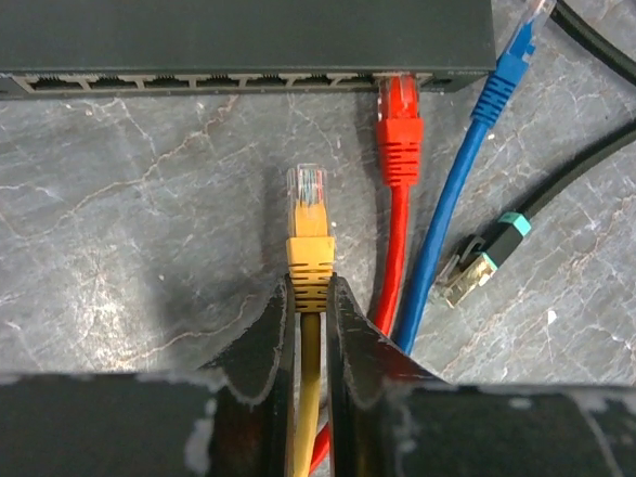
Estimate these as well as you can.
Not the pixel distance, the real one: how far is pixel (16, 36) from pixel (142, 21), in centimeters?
Around 3.0 cm
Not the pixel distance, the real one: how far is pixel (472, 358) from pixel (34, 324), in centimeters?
Around 14.6 cm
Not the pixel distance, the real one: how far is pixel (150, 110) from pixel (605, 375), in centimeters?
Around 19.8 cm
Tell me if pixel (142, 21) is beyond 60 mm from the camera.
Yes
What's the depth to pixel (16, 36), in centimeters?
Around 11.4 cm
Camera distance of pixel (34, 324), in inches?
Around 5.4 in
